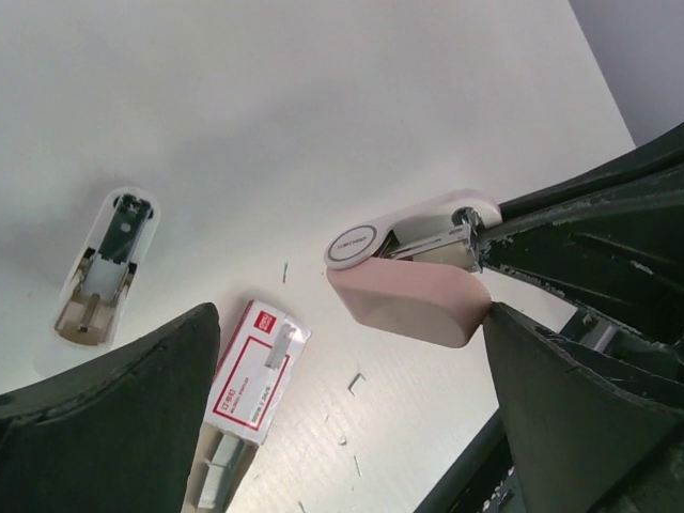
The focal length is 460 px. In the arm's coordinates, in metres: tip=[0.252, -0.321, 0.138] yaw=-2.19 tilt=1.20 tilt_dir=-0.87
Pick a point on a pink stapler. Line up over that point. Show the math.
Pink stapler: pixel (412, 301)
Going straight down, the gripper lands at: (237, 338)
Gap right in the picture ~ 0.013 m
Gap up in the picture ~ 0.003 m
Picture right, in the arm's axes = (cos(yaw), sin(yaw)) = (cos(-2.19), sin(-2.19)) = (-0.580, -0.814)
Picture up, in the arm's axes = (-sin(yaw), cos(yaw)) = (0.814, -0.580)
Move = gap right * picture right + gap up * picture up = 0.013 * (-0.580, -0.814) + 0.003 * (0.814, -0.580) = (-0.005, -0.012) m
Goal = tip + move = (0.252, -0.321) + (-0.005, -0.012) = (0.247, -0.333) m
Distance to move = sqrt((-0.005)**2 + (-0.012)**2) = 0.013 m
Lined up before the move (within 0.02 m)? 0.013 < 0.02, so yes
